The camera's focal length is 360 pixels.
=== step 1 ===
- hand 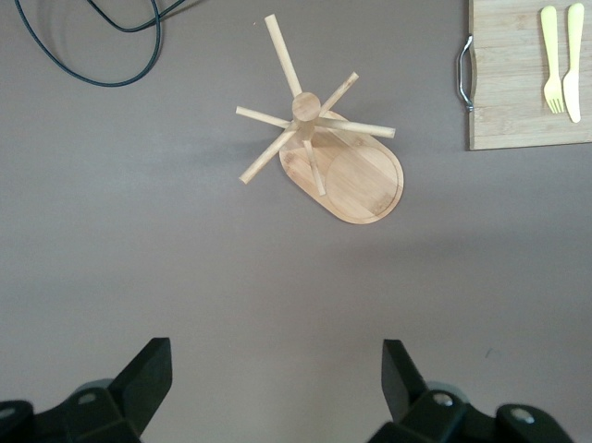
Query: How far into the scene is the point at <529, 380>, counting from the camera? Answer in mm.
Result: 639
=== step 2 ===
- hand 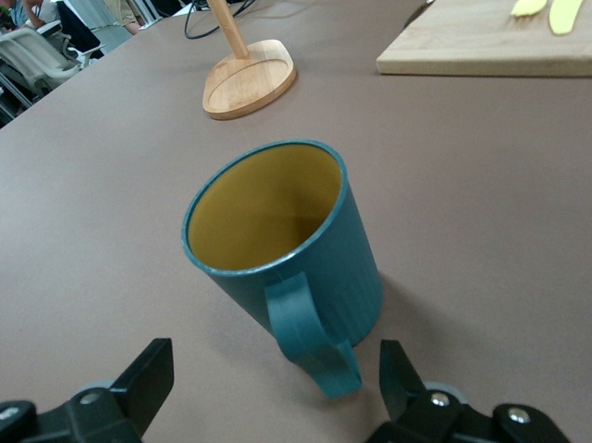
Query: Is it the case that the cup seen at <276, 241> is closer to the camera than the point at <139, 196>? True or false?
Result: true
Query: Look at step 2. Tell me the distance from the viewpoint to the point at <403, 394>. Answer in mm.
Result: 114
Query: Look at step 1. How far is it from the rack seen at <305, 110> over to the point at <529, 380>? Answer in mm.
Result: 651
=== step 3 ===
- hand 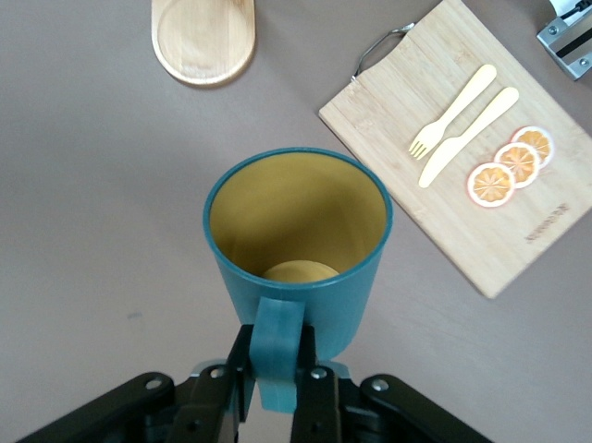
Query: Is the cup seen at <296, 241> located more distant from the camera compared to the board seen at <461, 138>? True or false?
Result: false
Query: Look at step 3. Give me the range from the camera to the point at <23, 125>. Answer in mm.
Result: 477
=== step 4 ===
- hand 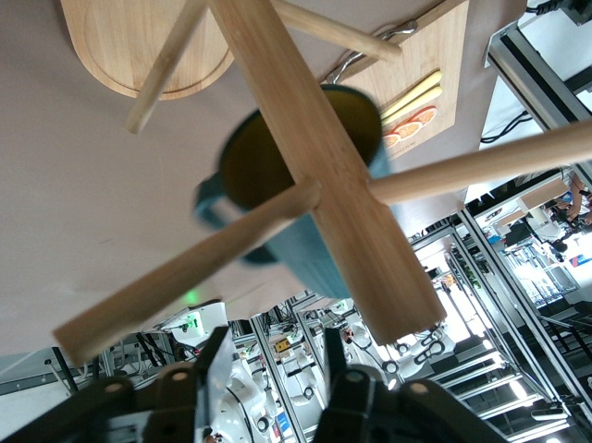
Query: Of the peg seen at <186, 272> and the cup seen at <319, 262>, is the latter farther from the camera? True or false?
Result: true
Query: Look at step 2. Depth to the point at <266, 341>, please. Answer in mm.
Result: 225
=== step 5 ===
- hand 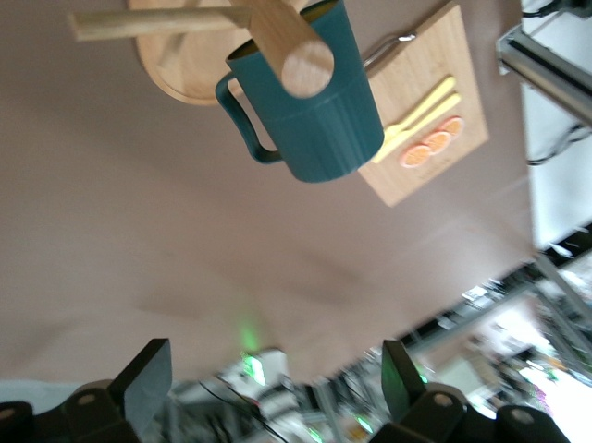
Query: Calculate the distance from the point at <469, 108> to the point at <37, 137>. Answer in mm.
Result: 650
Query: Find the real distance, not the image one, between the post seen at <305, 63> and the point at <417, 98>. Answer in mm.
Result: 474
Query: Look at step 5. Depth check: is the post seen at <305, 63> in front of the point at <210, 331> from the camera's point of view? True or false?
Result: true
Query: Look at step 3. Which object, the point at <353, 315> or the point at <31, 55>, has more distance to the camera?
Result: point at <31, 55>
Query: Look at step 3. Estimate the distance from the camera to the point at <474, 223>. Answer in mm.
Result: 458
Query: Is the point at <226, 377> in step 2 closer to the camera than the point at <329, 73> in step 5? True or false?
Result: false
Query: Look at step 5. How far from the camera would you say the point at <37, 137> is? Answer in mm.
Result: 414
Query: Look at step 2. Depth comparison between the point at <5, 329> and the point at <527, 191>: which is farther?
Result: point at <5, 329>
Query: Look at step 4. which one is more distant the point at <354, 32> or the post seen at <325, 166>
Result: point at <354, 32>
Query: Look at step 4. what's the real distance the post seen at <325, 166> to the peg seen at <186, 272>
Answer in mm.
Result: 55
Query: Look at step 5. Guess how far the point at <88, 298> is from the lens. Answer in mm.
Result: 663
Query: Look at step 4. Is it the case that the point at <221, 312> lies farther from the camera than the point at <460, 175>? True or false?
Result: true
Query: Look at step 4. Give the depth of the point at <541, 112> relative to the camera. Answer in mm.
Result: 488
